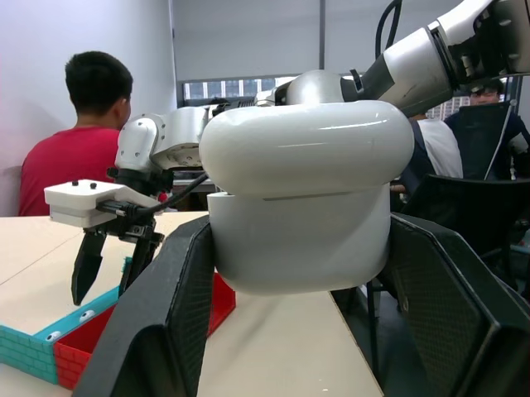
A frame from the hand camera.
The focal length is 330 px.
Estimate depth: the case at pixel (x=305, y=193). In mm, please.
The camera is 81 mm from the case at pixel (x=305, y=193).

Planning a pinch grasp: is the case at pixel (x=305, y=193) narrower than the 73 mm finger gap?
yes

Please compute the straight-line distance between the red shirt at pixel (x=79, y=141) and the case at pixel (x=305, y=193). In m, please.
Just about 0.992 m.

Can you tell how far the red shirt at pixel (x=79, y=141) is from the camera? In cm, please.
I'd say 90.3 cm.

